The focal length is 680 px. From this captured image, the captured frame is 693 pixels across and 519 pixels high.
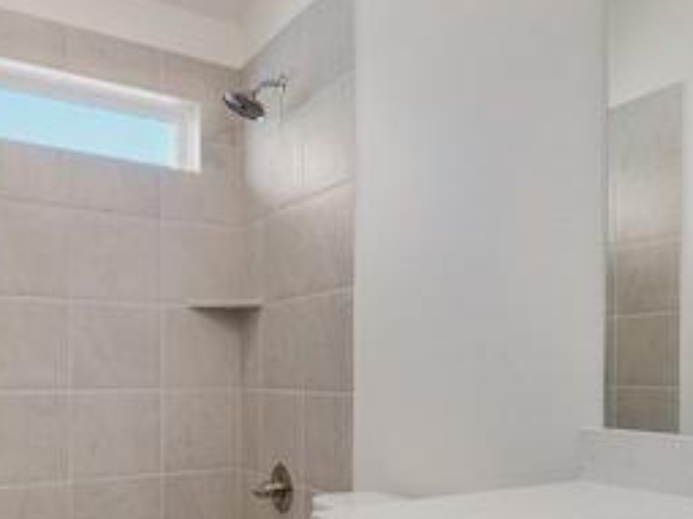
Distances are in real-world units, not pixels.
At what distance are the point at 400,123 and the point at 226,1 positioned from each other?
1103 mm

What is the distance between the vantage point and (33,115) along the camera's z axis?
2300mm

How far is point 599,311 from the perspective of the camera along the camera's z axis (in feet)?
4.14

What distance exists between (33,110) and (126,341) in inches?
31.0

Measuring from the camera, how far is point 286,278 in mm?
2224

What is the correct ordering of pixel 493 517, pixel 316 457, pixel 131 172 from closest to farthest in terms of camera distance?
pixel 493 517, pixel 316 457, pixel 131 172

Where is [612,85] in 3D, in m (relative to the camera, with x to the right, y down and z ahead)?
(0.49, -0.30, 1.31)

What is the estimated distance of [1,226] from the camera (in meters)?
2.13

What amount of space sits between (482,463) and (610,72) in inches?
31.8

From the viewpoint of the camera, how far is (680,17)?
1.26 metres

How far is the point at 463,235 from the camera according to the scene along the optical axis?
5.13 feet

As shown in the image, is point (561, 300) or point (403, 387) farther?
point (403, 387)

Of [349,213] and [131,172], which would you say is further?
[131,172]

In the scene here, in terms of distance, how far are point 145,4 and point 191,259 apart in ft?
2.81

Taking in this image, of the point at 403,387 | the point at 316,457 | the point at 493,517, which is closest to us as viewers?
the point at 493,517

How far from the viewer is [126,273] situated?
230cm

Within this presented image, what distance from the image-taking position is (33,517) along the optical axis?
201 cm

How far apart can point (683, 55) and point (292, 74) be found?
4.34 ft

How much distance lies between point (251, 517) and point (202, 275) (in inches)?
34.6

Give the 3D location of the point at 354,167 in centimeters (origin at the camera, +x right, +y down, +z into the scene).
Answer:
(2, -23, 195)

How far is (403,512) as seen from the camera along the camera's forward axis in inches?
36.6

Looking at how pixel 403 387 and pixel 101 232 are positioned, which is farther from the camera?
pixel 101 232

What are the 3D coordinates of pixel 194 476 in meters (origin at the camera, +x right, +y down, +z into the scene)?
(-0.54, 0.78, 2.30)
